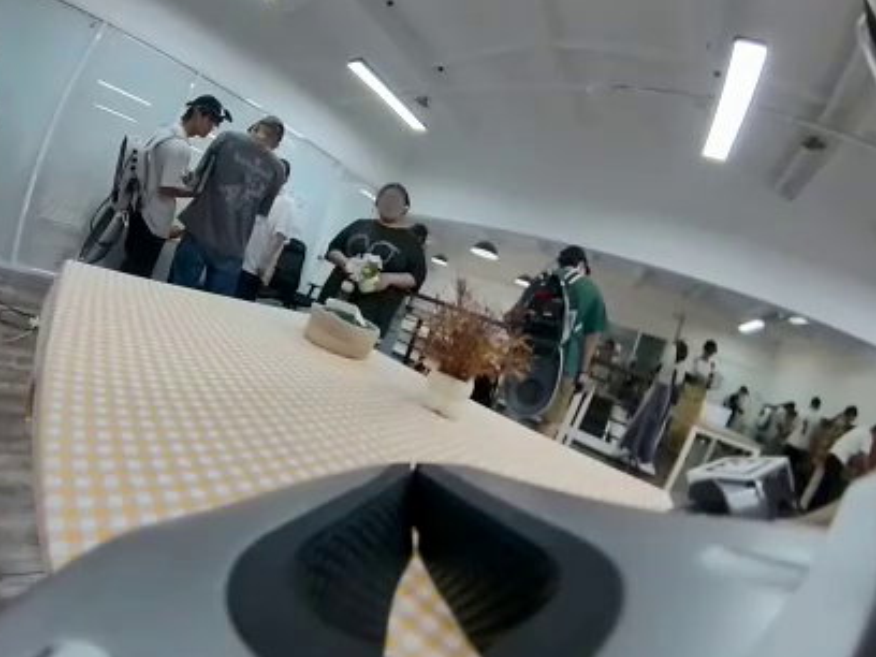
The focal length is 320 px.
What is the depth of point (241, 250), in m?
1.671
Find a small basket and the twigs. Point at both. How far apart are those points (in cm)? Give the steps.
Small basket: at (344, 327), depth ≈ 76.7 cm
Twigs: at (462, 338), depth ≈ 57.4 cm
Difference in the image plane ≈ 24.9 cm
Depth difference = 76.7 − 57.4 = 19.3 cm
Straight-line distance = √(difference in the image plane² + depth difference²) = √(24.9² + 19.3²) = 31.5 cm
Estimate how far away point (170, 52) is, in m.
2.208
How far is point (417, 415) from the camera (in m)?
0.566
